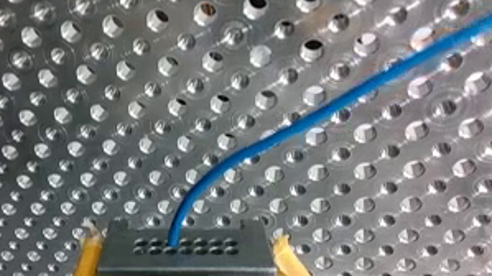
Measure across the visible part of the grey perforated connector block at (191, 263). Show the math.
Real size ~ 4.3 cm
Edge pixels: (99, 263), (273, 263)
Size in pixels = 273 - 99 = 174 px
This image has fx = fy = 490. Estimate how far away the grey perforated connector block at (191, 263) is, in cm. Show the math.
Distance from the camera = focal length * real size / size in pixels = 490 * 4.3 / 174 = 12.1 cm
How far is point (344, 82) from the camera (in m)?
0.202
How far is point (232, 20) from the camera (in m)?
0.197
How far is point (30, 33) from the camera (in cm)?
22.3
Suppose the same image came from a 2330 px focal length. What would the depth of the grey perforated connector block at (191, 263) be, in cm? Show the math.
Distance from the camera = focal length * real size / size in pixels = 2330 * 4.3 / 174 = 57.6 cm
